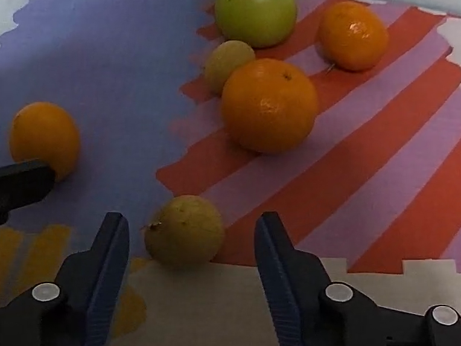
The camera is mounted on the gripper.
Q1. Between the small yellow-brown fruit and the lone orange, which is nearer the lens?
A1. small yellow-brown fruit

Q2. From the camera, how far is the patterned mat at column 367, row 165 (centimeters)? No need to be exact. Digits only.
A2. 15

